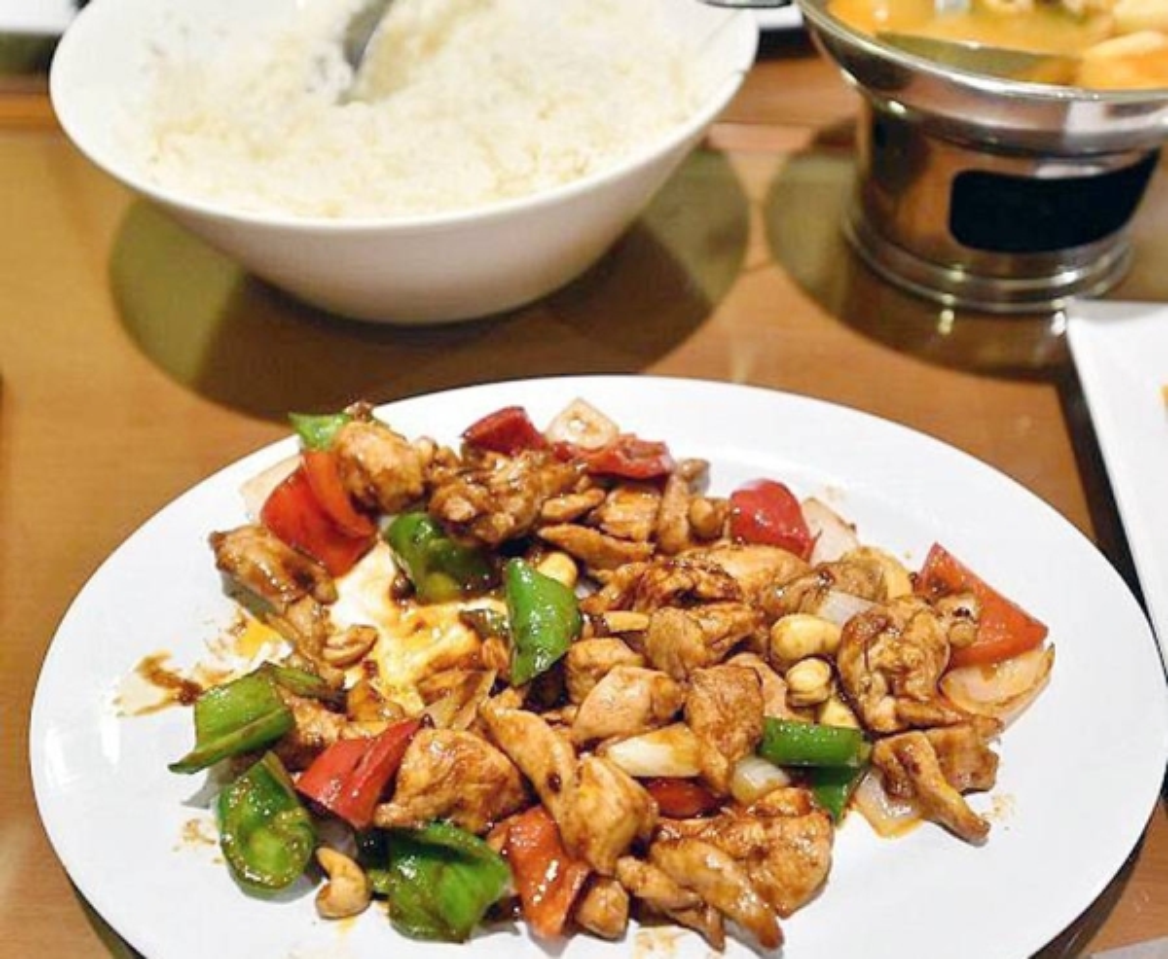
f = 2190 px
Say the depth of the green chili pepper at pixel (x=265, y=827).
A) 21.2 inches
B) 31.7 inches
A
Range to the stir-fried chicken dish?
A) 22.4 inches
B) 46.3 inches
A
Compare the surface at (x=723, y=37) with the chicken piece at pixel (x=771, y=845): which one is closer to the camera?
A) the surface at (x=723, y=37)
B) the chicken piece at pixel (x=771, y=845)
B
